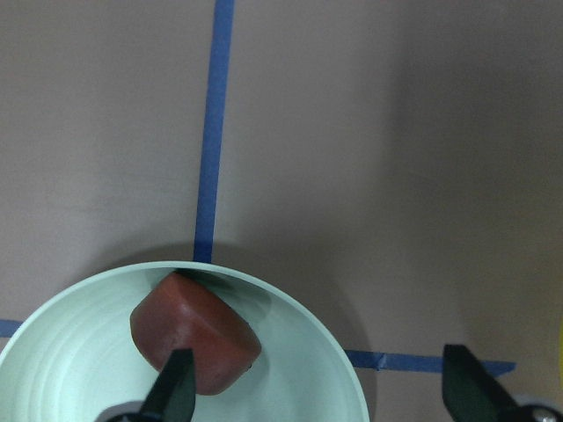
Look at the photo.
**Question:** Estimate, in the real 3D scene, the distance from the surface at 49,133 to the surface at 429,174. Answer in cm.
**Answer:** 20.9 centimeters

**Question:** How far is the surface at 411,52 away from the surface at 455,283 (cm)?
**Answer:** 13.4 centimeters

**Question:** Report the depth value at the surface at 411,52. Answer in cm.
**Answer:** 22.2 centimeters

